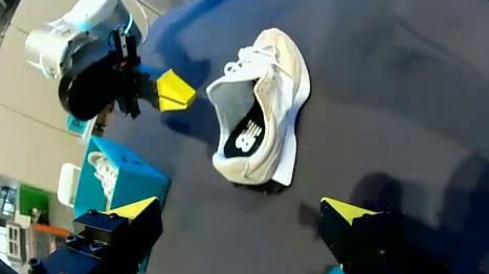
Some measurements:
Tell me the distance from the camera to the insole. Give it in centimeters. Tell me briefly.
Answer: About 31.7 cm.
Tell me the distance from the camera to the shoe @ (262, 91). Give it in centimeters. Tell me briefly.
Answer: About 27.8 cm.
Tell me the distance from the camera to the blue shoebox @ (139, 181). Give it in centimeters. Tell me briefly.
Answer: About 44.3 cm.
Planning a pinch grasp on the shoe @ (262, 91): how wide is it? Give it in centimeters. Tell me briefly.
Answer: 13.4 cm or so.
